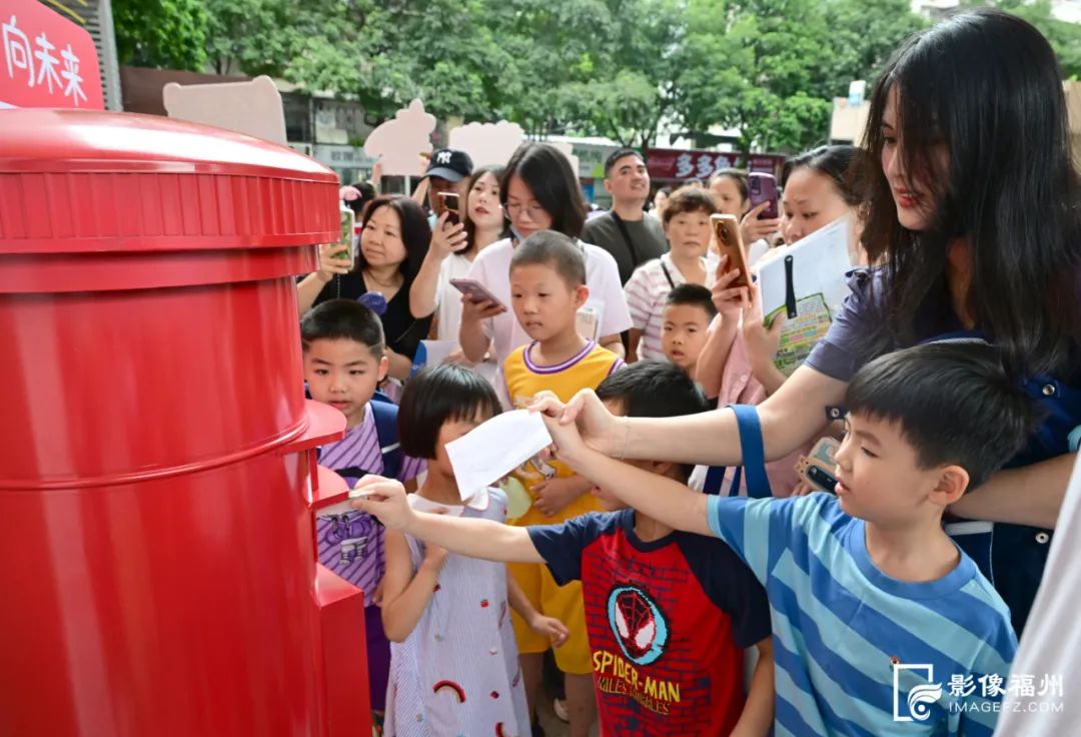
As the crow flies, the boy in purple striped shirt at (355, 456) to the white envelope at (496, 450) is 0.8 metres.
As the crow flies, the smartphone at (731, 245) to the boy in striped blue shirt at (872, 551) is 0.9 metres.
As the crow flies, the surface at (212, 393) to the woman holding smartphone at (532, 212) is 1.9 metres.
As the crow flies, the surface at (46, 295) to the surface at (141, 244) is 0.1 metres.
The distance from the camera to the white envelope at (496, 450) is 1.5 metres.
